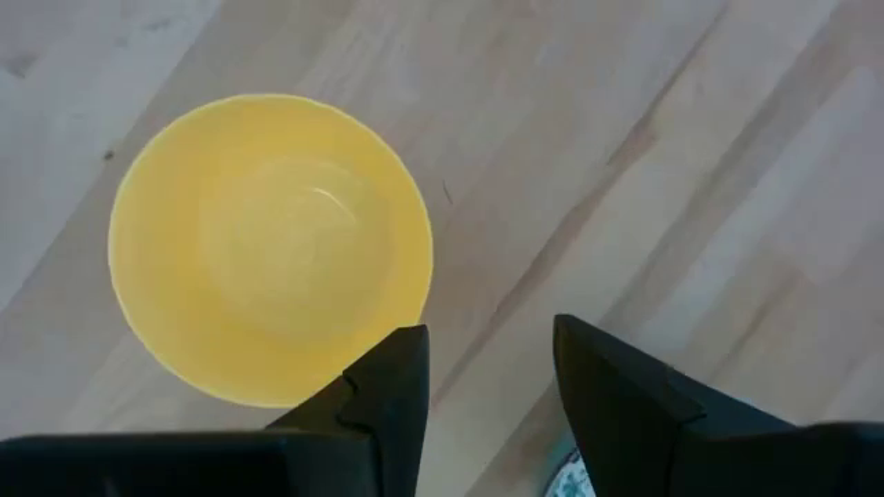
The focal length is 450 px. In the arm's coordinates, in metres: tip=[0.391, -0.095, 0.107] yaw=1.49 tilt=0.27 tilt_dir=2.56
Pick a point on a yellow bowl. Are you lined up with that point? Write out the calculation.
Yellow bowl: pixel (270, 249)
Spot straight below the gripper: (438, 267)
Error right in the picture ≈ -0.079 m
Error up in the picture ≈ 0.010 m
Picture right, in the arm's axes = (cos(yaw), sin(yaw)) = (cos(1.49), sin(1.49)) = (0.081, 0.997)
Picture up, in the arm's axes = (-sin(yaw), cos(yaw)) = (-0.997, 0.081)
Move = error right × picture right + error up × picture up = -0.079 × (0.081, 0.997) + 0.010 × (-0.997, 0.081) = (-0.016, -0.078) m
Target = tip + move = (0.391, -0.095) + (-0.016, -0.078) = (0.375, -0.173) m
Length of the move = √((-0.016)² + (-0.078)²) = 0.080 m
Lined up (within 0.02 m)? 0.080 ≥ 0.02, so no
